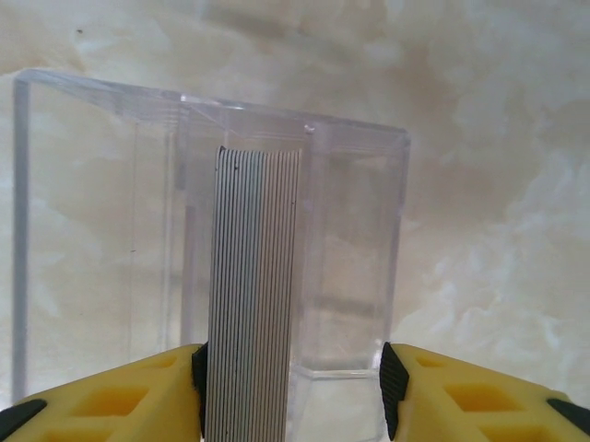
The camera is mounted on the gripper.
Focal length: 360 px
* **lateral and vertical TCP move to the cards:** 9 mm to the left, 26 mm up
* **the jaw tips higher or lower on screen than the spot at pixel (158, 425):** higher
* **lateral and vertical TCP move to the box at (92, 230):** 79 mm to the left, 10 mm up
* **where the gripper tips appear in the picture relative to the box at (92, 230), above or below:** below
